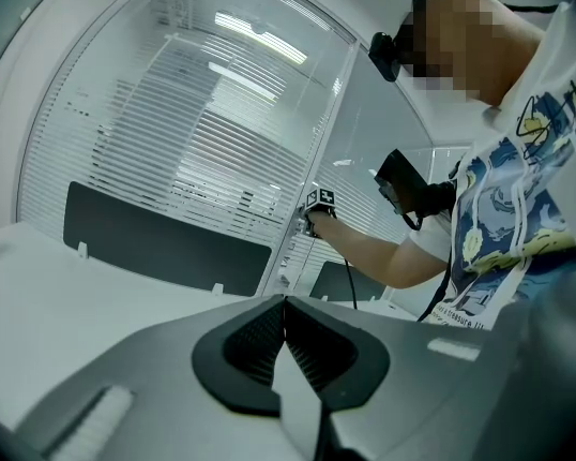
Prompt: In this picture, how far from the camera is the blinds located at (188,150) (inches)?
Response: 17.5

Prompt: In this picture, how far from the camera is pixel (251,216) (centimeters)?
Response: 59.5

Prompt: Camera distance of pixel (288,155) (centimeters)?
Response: 61.0

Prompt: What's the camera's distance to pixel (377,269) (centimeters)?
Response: 33.8

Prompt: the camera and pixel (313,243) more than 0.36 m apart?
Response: yes

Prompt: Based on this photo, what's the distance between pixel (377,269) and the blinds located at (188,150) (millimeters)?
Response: 644

